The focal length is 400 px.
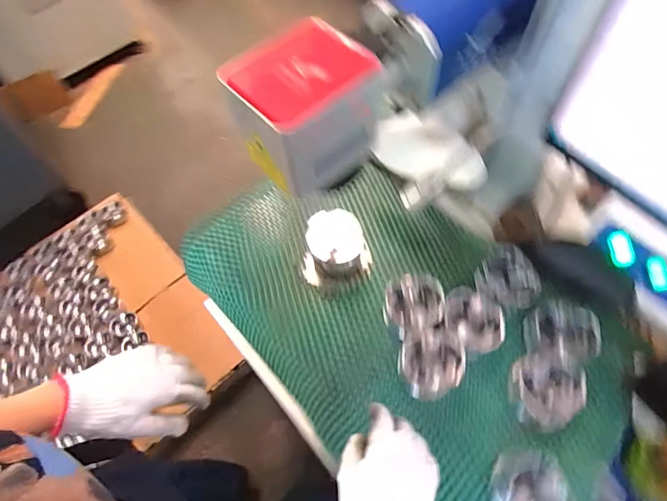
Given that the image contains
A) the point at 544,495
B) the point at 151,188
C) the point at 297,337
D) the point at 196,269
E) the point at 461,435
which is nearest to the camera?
the point at 544,495

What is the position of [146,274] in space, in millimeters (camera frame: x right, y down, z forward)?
(-656, 83, 1419)

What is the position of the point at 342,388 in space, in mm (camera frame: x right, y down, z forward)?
(13, 201, 590)

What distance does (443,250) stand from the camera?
2.220 ft

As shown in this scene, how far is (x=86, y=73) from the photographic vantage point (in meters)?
2.192

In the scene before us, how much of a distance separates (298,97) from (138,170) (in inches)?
70.72

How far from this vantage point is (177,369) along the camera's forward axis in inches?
19.24

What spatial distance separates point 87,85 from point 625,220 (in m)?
2.427

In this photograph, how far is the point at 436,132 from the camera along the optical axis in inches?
22.38

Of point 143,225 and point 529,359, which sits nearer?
point 529,359

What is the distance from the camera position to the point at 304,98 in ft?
1.135

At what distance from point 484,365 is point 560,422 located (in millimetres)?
113

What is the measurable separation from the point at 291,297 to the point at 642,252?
558 mm

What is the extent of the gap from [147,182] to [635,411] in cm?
192.8

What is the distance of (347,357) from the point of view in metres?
0.610

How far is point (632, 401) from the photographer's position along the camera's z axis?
0.557 metres

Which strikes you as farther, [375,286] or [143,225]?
[143,225]

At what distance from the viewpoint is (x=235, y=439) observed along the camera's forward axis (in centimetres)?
124.2

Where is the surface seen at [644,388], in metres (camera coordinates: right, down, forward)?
(0.435, 0.193, 0.566)

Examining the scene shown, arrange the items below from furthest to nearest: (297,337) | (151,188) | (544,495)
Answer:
(151,188)
(297,337)
(544,495)

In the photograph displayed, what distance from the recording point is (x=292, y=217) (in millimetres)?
735

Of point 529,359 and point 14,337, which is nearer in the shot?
point 529,359

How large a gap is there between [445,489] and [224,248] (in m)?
0.496
